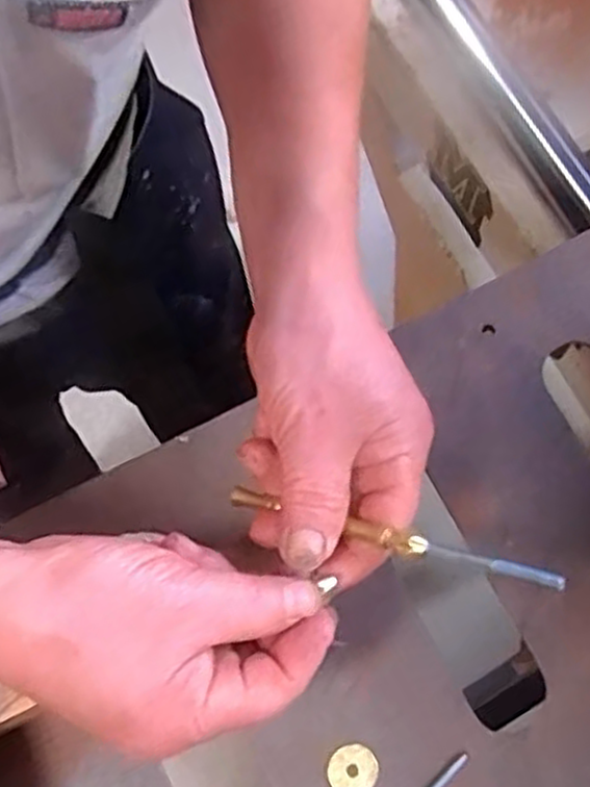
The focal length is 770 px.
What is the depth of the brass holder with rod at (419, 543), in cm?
31.3
